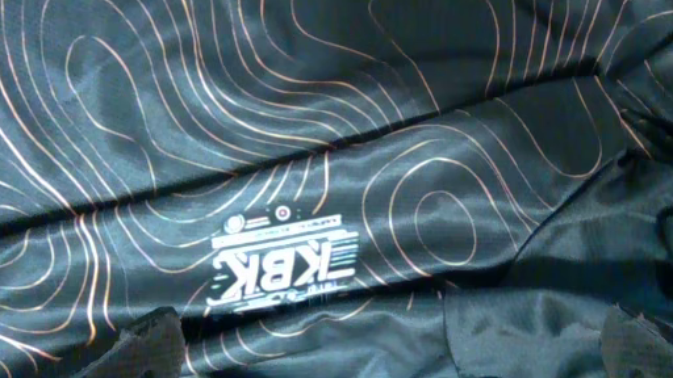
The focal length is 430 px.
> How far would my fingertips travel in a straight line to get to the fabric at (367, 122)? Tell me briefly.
Estimated at 5.2 inches.
